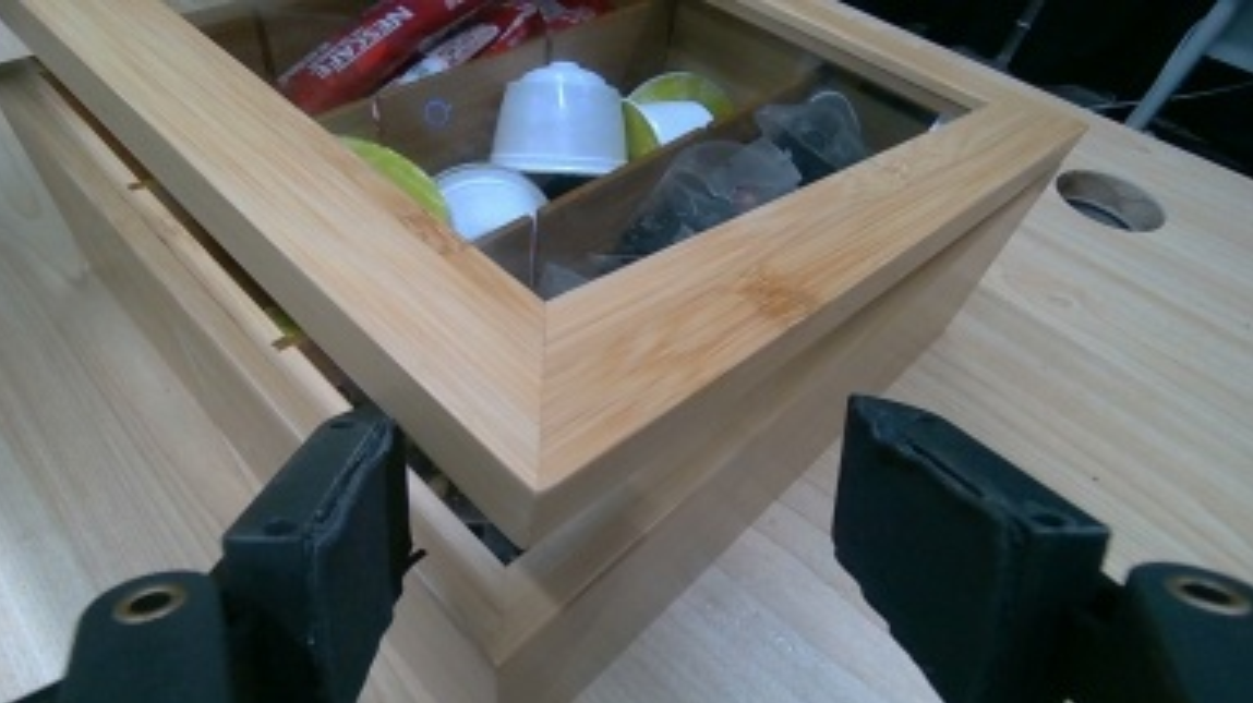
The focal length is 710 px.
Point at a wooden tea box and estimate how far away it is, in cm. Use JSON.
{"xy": [616, 407], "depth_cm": 8.8}
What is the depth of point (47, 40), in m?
0.162
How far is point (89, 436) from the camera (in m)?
0.213
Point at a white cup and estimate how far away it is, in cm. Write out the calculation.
Pixel: (561, 125)
Endpoints: (501, 114), (622, 122)
Size in pixels = √((622 - 501)² + (122 - 114)²) = 121 px
Real size ≈ 3.9 cm
Distance from the camera = focal length · real size / size in pixels = 710 · 3.9 / 121 = 22.9 cm
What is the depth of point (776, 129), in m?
0.211
